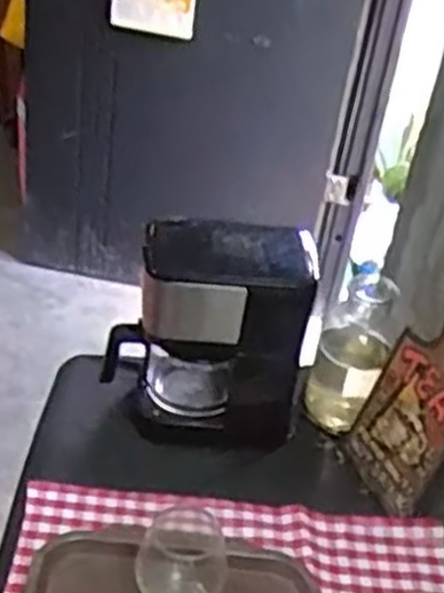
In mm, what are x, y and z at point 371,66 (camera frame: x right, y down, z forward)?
(362, -556, 2202)

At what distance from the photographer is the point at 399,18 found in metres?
2.112

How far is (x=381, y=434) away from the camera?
1.064 metres

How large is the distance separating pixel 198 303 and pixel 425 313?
367 mm

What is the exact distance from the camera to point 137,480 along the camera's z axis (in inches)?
40.96

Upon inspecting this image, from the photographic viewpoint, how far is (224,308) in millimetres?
985

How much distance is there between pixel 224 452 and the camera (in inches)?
43.00

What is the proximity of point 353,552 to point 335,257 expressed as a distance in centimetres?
150.1

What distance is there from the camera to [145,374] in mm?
1102

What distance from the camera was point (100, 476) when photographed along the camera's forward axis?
3.431 ft

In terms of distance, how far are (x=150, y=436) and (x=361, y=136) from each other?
1386 mm

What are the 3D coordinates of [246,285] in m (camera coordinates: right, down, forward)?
(0.027, -0.011, 0.972)

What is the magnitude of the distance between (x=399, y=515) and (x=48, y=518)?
0.405m

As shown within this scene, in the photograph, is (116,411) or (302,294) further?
(116,411)

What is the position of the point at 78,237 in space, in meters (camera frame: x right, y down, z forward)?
(-0.391, -0.159, 2.421)

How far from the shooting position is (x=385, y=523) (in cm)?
103.3

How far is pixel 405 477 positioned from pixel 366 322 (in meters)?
0.225

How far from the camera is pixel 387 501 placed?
41.12 inches

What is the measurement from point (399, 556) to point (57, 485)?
0.398m
